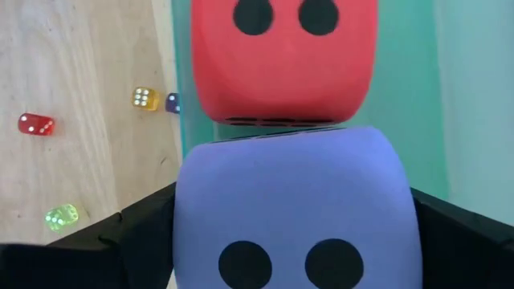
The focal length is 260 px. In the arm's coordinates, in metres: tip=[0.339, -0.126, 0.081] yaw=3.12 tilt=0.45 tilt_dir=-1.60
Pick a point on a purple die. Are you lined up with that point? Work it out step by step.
Purple die: at (172, 99)
Going straight down, the gripper lands at: (282, 190)
Error right in the picture ~ -0.070 m
Error up in the picture ~ 0.056 m
Picture right, in the arm's axes = (cos(yaw), sin(yaw)) = (cos(3.12), sin(3.12)) = (-1.000, 0.022)
Picture up, in the arm's axes = (-sin(yaw), cos(yaw)) = (-0.022, -1.000)
Move = error right * picture right + error up * picture up = -0.070 * (-1.000, 0.022) + 0.056 * (-0.022, -1.000) = (0.069, -0.058) m
Target = tip + move = (0.339, -0.126) + (0.069, -0.058) = (0.408, -0.184) m
Distance to move = sqrt(0.069**2 + (-0.058)**2) = 0.090 m
Lined up (within 0.02 m)? 0.090 >= 0.02, so no
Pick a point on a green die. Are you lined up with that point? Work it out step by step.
Green die: at (61, 217)
Going straight down, the gripper lands at: (282, 190)
Error right in the picture ~ -0.153 m
Error up in the picture ~ -0.027 m
Picture right, in the arm's axes = (cos(yaw), sin(yaw)) = (cos(3.12), sin(3.12)) = (-1.000, 0.022)
Picture up, in the arm's axes = (-sin(yaw), cos(yaw)) = (-0.022, -1.000)
Move = error right * picture right + error up * picture up = -0.153 * (-1.000, 0.022) + (-0.027) * (-0.022, -1.000) = (0.154, 0.024) m
Target = tip + move = (0.339, -0.126) + (0.154, 0.024) = (0.493, -0.102) m
Distance to move = sqrt(0.154**2 + 0.024**2) = 0.156 m
Lined up (within 0.02 m)? 0.156 >= 0.02, so no
